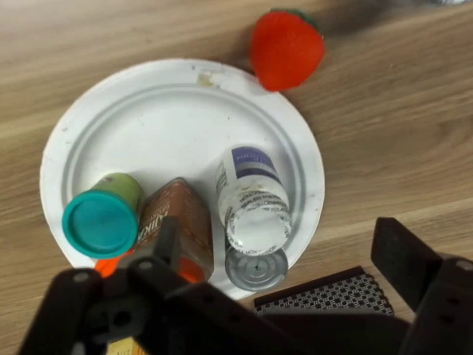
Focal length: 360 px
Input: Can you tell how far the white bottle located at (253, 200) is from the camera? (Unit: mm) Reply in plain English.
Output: From where the picture was taken, the white bottle located at (253, 200) is about 214mm away.
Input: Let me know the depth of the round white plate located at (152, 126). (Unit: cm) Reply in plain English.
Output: From where the picture was taken, the round white plate located at (152, 126) is about 27.1cm away.
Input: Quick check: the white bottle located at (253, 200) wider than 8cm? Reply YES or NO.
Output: NO
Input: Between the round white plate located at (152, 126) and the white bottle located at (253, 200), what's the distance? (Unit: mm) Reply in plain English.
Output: Straight-line distance, the round white plate located at (152, 126) to the white bottle located at (253, 200): 103mm.
